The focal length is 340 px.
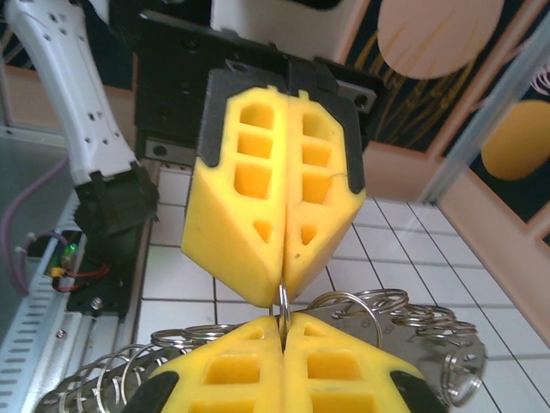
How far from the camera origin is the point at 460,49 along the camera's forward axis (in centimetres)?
70.1

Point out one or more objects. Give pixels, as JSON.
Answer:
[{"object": "thin ring", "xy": [282, 301]}]

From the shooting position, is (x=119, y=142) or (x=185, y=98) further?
(x=119, y=142)

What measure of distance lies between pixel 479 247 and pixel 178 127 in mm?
868

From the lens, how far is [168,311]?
450 millimetres

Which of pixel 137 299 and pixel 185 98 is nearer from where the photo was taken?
pixel 185 98

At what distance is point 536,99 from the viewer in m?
0.722

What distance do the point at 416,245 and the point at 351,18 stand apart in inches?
18.73

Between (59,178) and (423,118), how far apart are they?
0.769 metres

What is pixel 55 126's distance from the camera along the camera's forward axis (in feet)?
2.150

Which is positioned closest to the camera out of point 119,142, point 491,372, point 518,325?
point 119,142

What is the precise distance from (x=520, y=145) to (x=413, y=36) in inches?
13.51

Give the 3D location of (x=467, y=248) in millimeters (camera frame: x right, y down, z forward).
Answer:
(448, 89, 785)

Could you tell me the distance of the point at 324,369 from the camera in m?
0.072

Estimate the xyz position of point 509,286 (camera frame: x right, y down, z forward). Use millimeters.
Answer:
(505, 163, 724)

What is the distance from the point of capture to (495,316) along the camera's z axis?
2.076ft

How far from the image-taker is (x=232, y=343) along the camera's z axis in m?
0.075

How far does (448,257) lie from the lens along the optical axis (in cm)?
73.2
